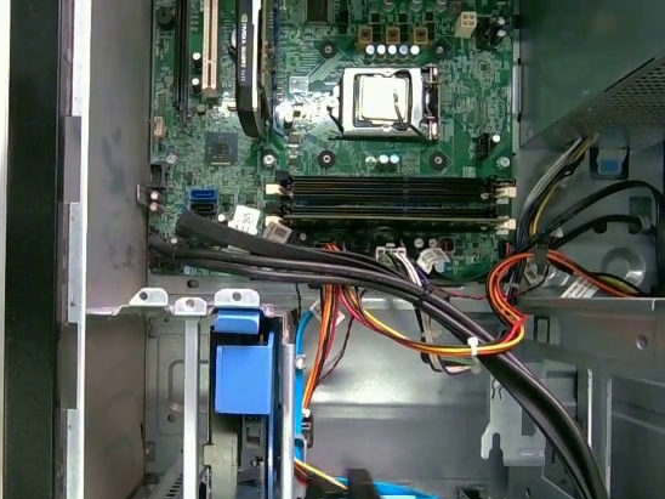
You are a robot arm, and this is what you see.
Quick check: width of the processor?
0.035 m
